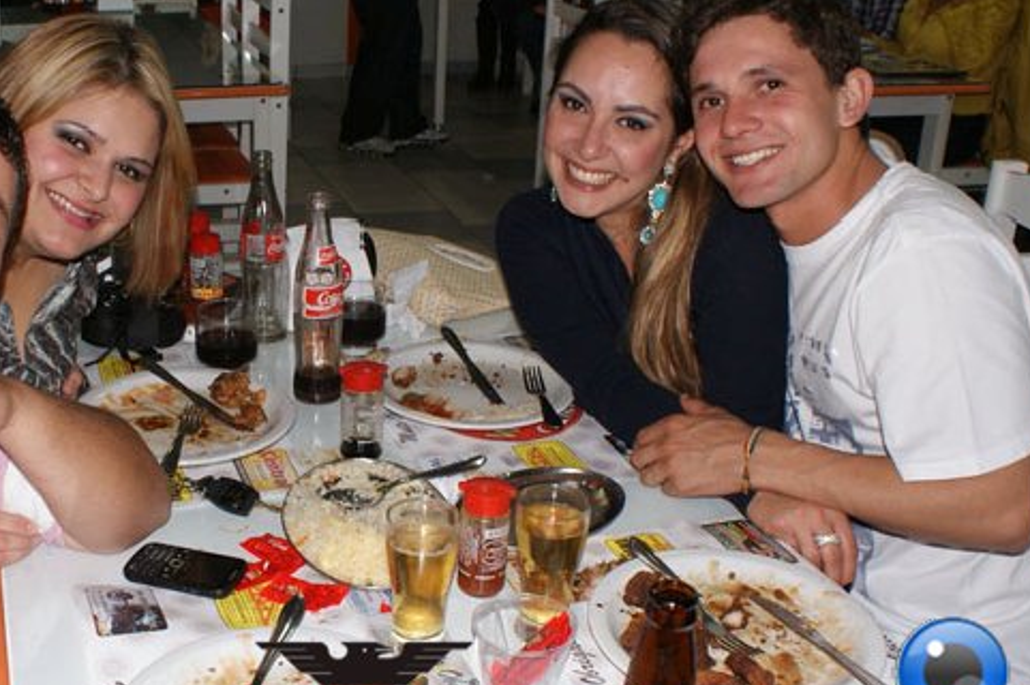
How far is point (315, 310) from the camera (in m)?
1.41
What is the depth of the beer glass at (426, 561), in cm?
116.8
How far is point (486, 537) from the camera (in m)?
1.11
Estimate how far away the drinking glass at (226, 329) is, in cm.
159.0
